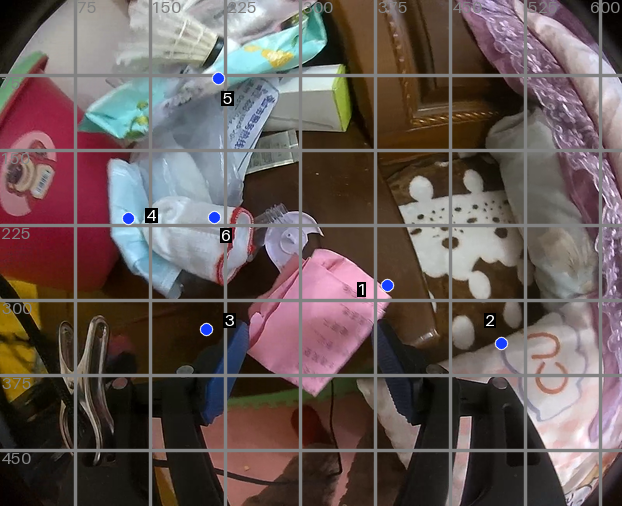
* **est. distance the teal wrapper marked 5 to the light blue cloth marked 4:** 11.0 centimetres
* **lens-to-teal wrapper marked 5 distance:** 9.1 centimetres
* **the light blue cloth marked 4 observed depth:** 12.9 centimetres
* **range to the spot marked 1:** 15.1 centimetres
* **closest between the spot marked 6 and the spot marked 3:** the spot marked 6
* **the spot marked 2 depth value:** 14.2 centimetres
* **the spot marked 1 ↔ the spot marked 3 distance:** 14.2 centimetres
